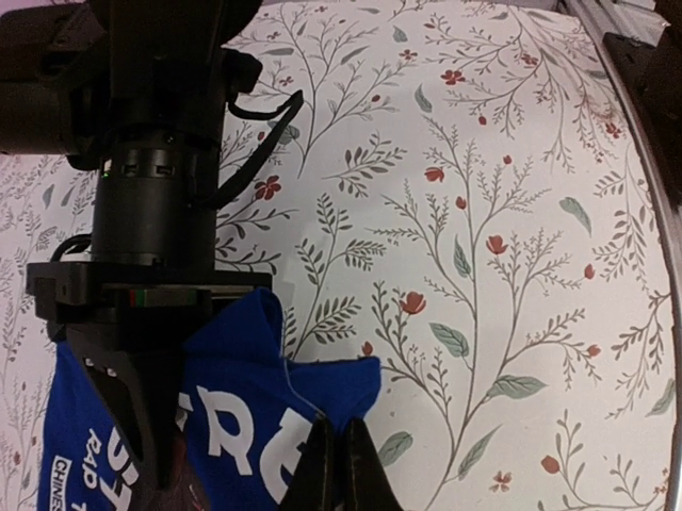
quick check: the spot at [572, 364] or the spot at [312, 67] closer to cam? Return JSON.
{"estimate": "spot at [572, 364]"}

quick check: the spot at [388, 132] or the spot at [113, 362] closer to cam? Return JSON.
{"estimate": "spot at [113, 362]"}

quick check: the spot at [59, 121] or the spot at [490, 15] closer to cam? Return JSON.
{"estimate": "spot at [59, 121]"}

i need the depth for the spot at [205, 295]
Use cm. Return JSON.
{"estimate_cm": 13.0}

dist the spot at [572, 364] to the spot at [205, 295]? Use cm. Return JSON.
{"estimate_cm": 17.3}

